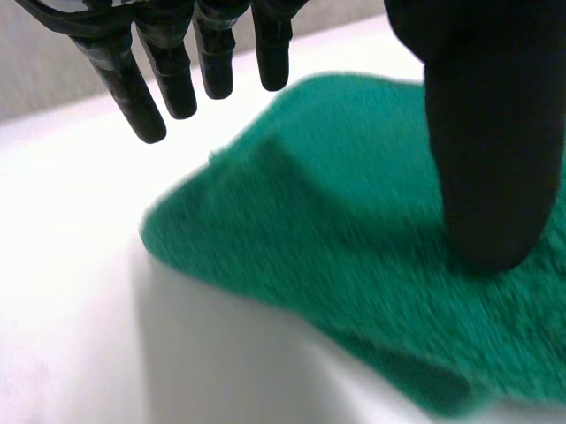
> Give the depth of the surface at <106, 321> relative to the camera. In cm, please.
23.9 centimeters
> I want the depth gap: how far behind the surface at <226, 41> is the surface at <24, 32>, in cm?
28.5 centimeters
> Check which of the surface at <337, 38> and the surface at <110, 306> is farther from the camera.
the surface at <337, 38>
